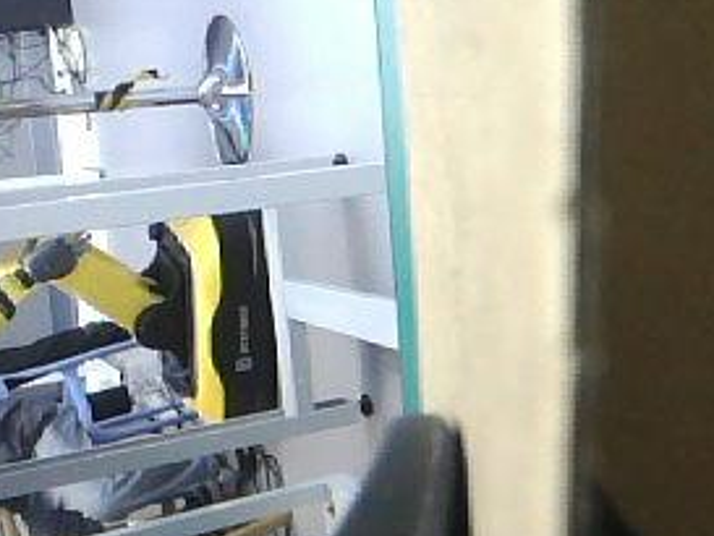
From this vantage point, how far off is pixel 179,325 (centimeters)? 349.2 cm
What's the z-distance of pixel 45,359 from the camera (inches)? 147.5 in
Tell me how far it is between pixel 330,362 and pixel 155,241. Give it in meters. 1.201 m
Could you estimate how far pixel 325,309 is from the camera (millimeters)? 2070 mm
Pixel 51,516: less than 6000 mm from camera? yes
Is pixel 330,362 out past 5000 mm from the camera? no
